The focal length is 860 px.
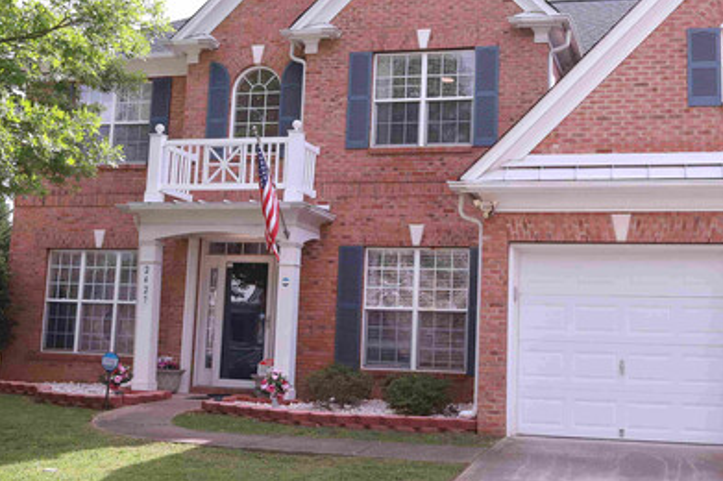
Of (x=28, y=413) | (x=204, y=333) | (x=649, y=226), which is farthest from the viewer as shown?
(x=204, y=333)

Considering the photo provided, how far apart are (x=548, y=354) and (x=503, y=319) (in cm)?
75

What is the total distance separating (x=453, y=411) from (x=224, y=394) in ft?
15.2

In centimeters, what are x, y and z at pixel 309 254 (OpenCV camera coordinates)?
(-87, 23, 1494)

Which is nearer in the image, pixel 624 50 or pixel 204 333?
pixel 624 50

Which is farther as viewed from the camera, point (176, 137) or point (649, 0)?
point (176, 137)

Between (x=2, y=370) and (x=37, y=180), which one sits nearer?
(x=37, y=180)

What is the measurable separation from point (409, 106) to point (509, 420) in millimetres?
5872

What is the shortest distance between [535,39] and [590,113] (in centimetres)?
310

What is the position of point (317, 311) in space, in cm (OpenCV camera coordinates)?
(-74, 119, 1481)

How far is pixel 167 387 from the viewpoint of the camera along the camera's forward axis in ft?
51.1

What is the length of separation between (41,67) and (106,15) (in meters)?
1.64

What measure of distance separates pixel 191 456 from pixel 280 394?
3.38m

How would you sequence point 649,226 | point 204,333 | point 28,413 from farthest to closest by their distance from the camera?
point 204,333 → point 28,413 → point 649,226

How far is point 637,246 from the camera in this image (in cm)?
1110

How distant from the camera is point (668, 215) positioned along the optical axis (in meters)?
10.8

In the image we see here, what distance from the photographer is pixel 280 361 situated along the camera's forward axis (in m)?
13.7

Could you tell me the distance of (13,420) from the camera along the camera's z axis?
500 inches

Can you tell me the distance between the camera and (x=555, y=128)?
456 inches

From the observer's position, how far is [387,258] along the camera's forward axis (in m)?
14.6

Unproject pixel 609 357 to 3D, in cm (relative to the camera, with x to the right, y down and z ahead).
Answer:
(324, 154, 1114)

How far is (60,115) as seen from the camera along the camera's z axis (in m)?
11.7

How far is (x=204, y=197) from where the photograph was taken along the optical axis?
1566 centimetres
